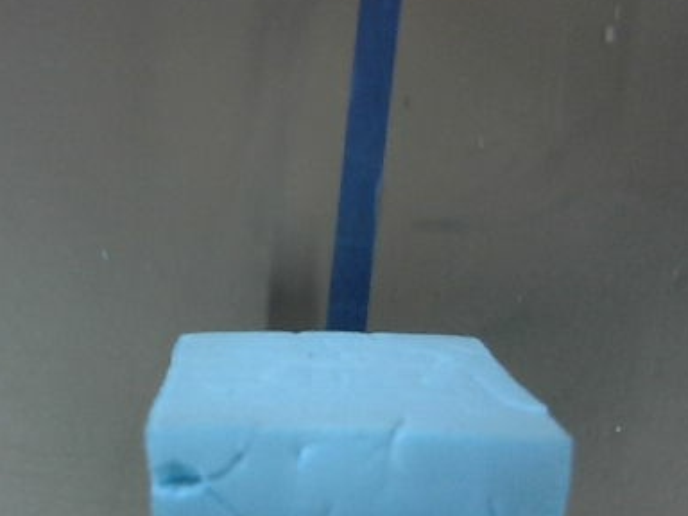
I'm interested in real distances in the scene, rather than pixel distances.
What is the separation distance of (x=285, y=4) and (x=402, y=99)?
0.127ft

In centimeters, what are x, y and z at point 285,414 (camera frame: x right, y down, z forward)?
(-0.8, 2.3, 11.9)

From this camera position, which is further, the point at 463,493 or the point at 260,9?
the point at 260,9

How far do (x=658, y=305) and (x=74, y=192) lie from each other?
0.517 ft

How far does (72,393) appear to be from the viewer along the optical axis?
0.217 m

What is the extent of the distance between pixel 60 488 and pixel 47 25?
0.402 ft

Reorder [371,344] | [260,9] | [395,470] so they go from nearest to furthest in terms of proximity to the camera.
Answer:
[395,470]
[371,344]
[260,9]

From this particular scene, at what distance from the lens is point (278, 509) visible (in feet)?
0.375

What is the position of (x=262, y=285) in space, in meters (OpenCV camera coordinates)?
(-0.022, 0.007, 0.219)

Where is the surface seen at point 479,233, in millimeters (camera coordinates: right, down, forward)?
(35, -6, 222)

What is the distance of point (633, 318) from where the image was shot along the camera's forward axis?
22.7cm

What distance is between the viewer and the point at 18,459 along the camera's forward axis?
0.217 metres

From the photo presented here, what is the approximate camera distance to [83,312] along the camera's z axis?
215 mm

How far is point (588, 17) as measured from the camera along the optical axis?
0.219m

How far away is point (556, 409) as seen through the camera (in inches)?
8.97

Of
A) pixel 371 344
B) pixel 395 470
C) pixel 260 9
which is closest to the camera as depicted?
pixel 395 470

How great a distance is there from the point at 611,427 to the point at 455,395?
11.4cm

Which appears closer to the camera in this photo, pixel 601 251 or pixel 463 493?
pixel 463 493

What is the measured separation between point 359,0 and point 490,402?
0.123 metres

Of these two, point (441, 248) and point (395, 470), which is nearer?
point (395, 470)

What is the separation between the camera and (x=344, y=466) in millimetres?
115

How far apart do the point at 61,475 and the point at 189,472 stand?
0.121 m

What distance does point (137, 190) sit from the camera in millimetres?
214
